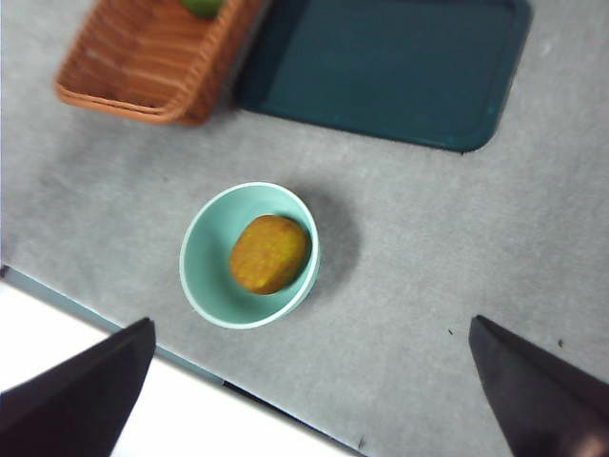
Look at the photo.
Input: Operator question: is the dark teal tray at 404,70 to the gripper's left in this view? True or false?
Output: False.
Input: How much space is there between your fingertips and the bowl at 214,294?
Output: The bowl at 214,294 is 25.5 centimetres away.
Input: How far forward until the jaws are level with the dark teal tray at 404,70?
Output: About 32.5 centimetres, forward only.
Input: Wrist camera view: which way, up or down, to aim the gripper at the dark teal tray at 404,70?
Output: Up.
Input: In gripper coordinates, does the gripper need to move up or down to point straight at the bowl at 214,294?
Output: It's down in the gripper's frame.
